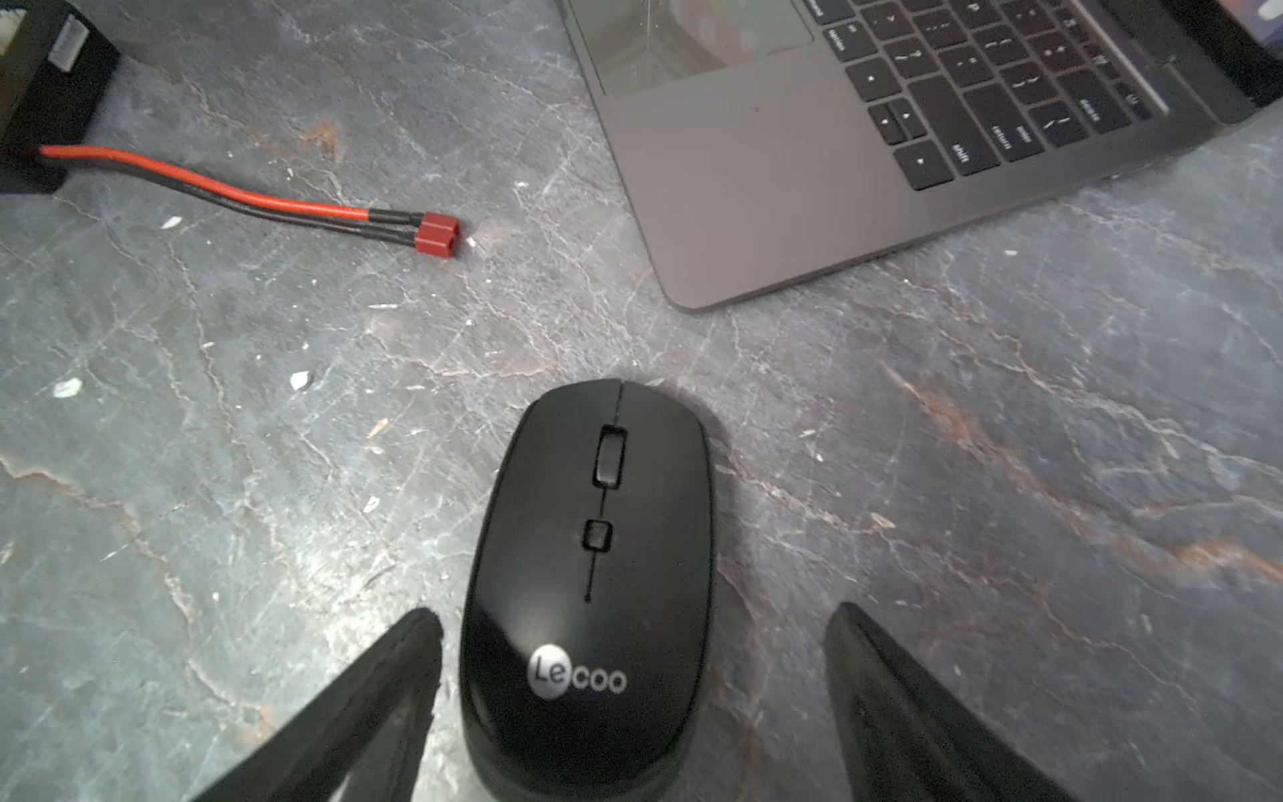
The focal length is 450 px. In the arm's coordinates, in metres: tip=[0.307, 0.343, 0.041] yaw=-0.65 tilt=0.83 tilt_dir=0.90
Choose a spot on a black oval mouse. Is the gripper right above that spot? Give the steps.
Black oval mouse: pixel (589, 556)
Going straight down, the gripper lands at: (633, 642)
Offset right in the picture ≈ -0.010 m
Offset up in the picture ≈ 0.016 m
Picture right, in the arm's axes = (cos(yaw), sin(yaw)) = (cos(-0.65), sin(-0.65)) = (0.796, -0.605)
Picture up, in the arm's axes = (-sin(yaw), cos(yaw)) = (0.605, 0.796)
Move = offset right * picture right + offset up * picture up = -0.010 * (0.796, -0.605) + 0.016 * (0.605, 0.796) = (0.002, 0.019) m
Goal = tip + move = (0.307, 0.343) + (0.002, 0.019) = (0.309, 0.362) m
Length of the move = sqrt(0.002^2 + 0.019^2) = 0.019 m
Lined up (within 0.02 m)? 0.019 < 0.02, so yes
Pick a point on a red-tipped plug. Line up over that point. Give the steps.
Red-tipped plug: pixel (436, 236)
Going straight down, the gripper lands at: (633, 642)
Offset right in the picture ≈ -0.067 m
Offset up in the picture ≈ 0.111 m
Picture right, in the arm's axes = (cos(yaw), sin(yaw)) = (cos(-0.65), sin(-0.65)) = (0.796, -0.605)
Picture up, in the arm's axes = (-sin(yaw), cos(yaw)) = (0.605, 0.796)
Move = offset right * picture right + offset up * picture up = -0.067 * (0.796, -0.605) + 0.111 * (0.605, 0.796) = (0.014, 0.129) m
Goal = tip + move = (0.307, 0.343) + (0.014, 0.129) = (0.321, 0.472) m
Length of the move = sqrt(0.014^2 + 0.129^2) = 0.130 m
Lined up already (within 0.02 m)? 0.130 >= 0.02, so no
